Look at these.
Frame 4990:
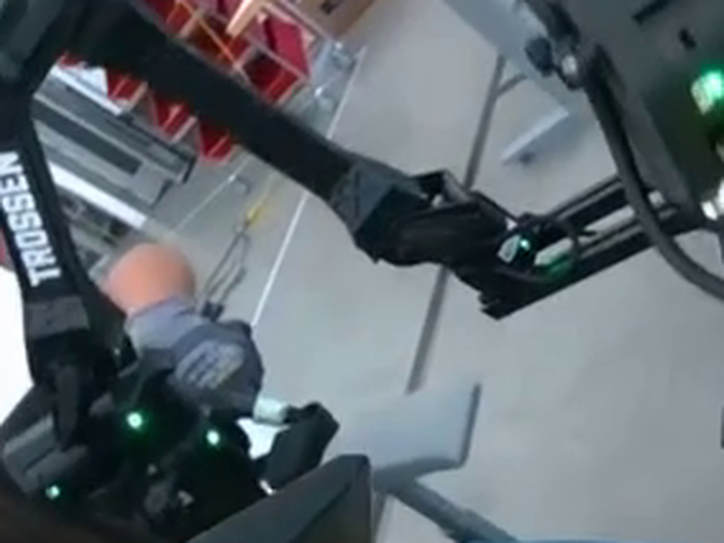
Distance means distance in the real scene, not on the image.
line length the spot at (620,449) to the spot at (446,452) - 1.2 m
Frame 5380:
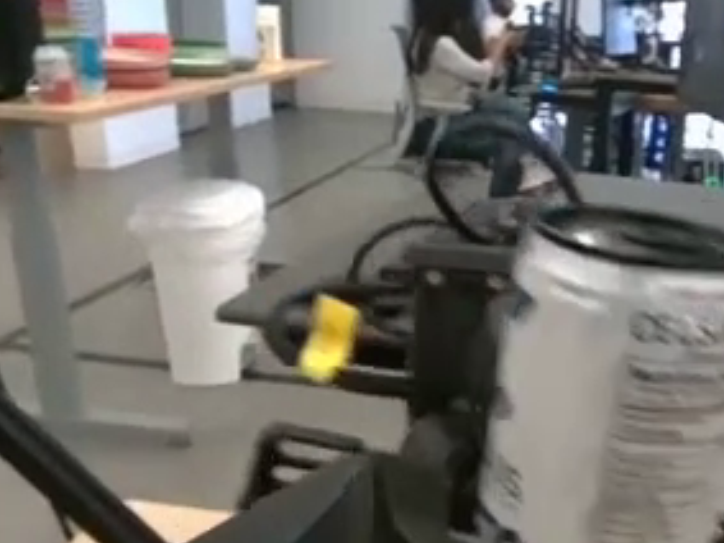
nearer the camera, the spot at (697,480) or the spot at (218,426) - The spot at (697,480)
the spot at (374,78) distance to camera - 5.5 m
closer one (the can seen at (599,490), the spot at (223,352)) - The can seen at (599,490)
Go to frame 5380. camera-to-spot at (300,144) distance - 5.2 m
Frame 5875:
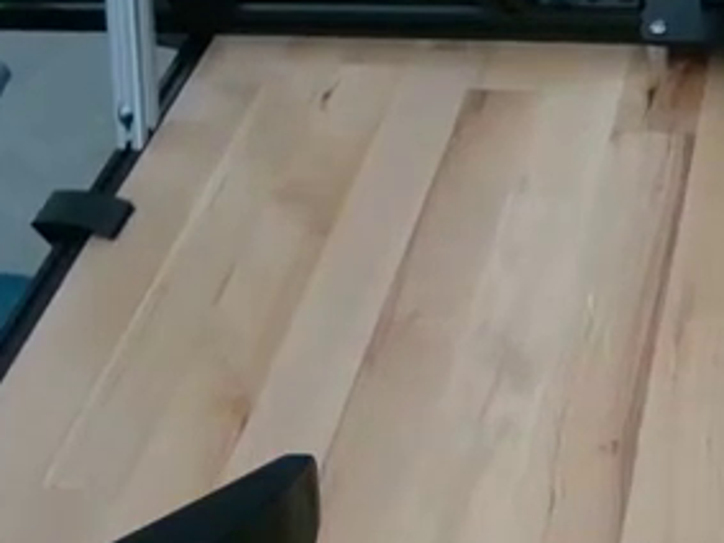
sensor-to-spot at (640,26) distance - 0.5 m
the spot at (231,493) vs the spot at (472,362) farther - The spot at (472,362)
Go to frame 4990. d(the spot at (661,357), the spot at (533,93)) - 1.5 m
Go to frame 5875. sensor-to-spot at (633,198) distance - 0.4 m
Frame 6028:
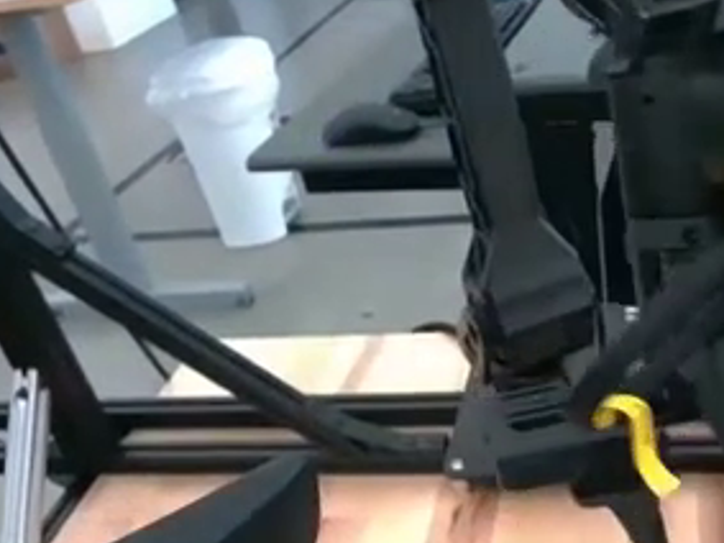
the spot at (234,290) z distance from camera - 2.6 m
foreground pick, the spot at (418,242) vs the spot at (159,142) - The spot at (418,242)
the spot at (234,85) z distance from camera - 2.7 m
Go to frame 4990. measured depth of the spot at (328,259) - 4.1 m
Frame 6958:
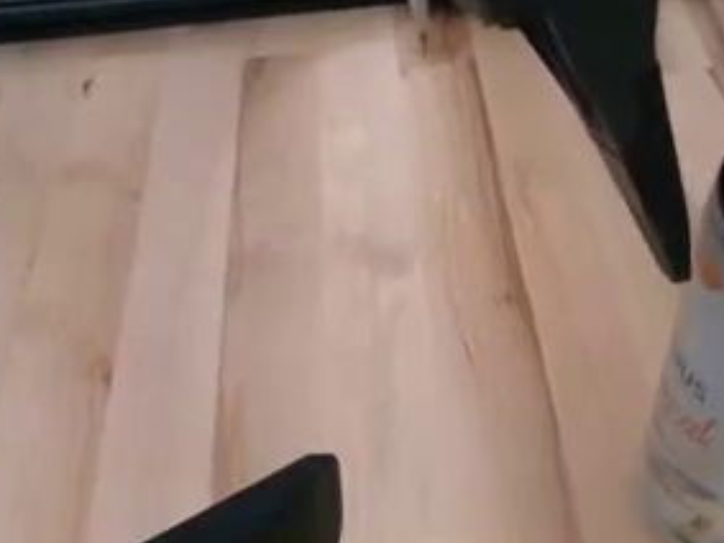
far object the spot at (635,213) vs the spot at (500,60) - The spot at (500,60)
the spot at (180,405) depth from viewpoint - 0.4 m
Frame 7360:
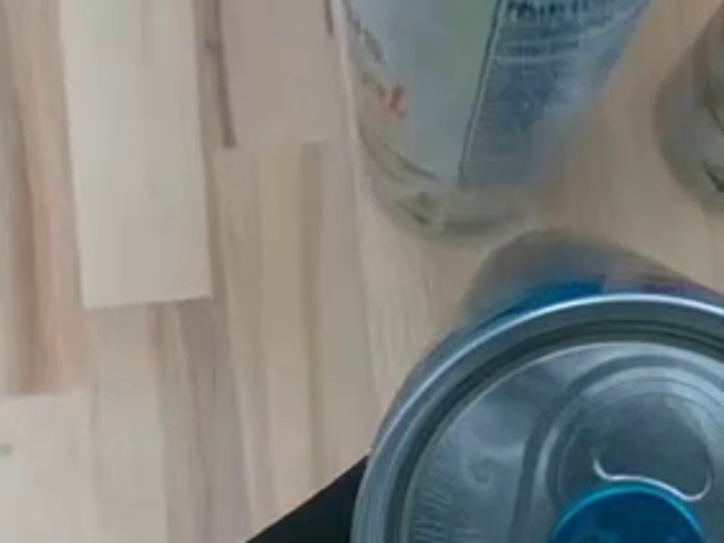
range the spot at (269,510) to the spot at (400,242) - 0.1 m
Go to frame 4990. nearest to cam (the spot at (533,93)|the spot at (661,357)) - The spot at (661,357)
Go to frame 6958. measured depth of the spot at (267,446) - 0.3 m
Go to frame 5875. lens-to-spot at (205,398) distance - 0.4 m
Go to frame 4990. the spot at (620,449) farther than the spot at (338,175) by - 1.1 m
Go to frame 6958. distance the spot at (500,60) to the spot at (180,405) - 0.3 m
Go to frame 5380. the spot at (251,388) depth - 2.8 m
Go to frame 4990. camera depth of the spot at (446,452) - 0.7 m
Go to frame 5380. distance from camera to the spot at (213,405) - 2.7 m
